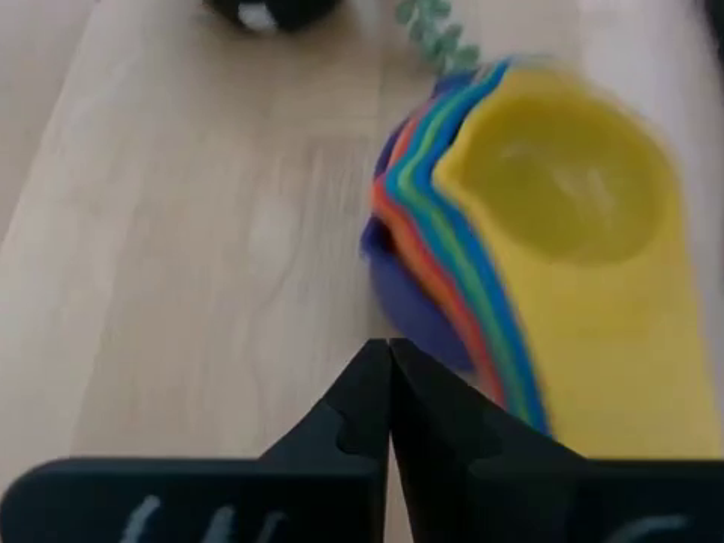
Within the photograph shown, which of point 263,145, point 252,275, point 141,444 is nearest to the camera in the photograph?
point 141,444

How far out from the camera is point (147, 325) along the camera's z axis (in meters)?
0.17

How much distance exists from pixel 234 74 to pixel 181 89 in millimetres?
24

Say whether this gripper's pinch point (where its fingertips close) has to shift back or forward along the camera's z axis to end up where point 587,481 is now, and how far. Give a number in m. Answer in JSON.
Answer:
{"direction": "back", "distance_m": 0.074}

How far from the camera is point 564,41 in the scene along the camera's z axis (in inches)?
9.35

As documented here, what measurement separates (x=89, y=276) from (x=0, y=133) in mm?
82

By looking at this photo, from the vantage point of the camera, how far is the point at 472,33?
23.6cm

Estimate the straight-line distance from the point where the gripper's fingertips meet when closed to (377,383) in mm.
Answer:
29

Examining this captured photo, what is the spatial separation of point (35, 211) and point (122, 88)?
6.7 cm

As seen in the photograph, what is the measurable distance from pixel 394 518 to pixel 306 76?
0.18 metres

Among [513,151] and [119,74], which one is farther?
[119,74]

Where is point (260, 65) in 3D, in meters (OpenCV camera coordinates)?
(-0.047, -0.094, 0.220)

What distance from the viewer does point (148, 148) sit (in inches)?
7.79

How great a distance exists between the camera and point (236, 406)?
0.16 metres

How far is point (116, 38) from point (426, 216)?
19.4cm

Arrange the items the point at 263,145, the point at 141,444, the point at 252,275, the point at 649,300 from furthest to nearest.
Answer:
the point at 263,145 > the point at 252,275 > the point at 141,444 > the point at 649,300

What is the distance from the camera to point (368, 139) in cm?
20.7

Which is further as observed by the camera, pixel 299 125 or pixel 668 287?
pixel 299 125

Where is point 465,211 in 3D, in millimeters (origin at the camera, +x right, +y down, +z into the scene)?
(22, -13, 109)

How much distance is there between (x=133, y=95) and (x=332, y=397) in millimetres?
190

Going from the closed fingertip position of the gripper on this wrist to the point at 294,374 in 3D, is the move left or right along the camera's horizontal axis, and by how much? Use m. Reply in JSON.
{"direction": "left", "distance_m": 0.028}

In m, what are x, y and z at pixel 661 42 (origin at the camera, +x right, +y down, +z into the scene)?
(0.144, -0.110, 0.241)

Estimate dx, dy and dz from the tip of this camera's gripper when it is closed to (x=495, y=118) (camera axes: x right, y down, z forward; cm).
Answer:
(2.6, -5.5, 0.7)

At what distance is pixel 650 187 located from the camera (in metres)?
0.11

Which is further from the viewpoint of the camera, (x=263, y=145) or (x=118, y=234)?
(x=263, y=145)

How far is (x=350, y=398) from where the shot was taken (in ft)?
0.24

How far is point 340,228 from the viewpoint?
0.620 feet
